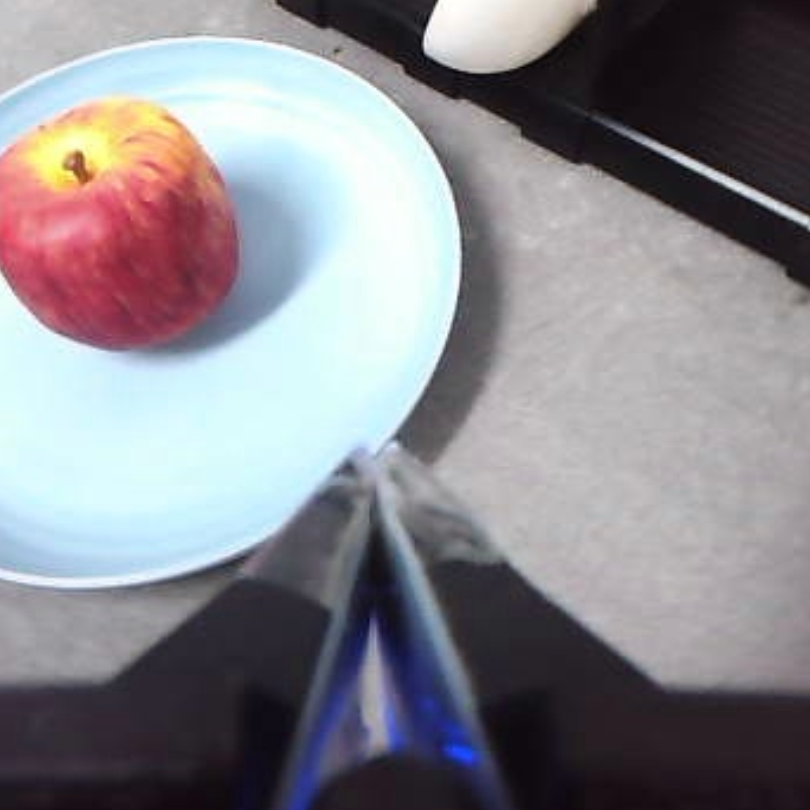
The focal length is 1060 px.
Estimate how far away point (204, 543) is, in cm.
29.7
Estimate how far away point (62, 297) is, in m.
0.295
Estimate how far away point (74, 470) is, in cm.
32.0
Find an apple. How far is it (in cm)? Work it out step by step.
Position in the image: (105, 223)
Edge pixels: (57, 117), (169, 342)
Span in the image = √((169 - 57)² + (342 - 117)²) = 251 px
True span ≈ 7.2 cm
Distance from the camera = focal length × true span / span in the image = 1060 × 7.2 / 251 = 30.4 cm
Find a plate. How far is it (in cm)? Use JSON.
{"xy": [285, 349], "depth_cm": 33.4}
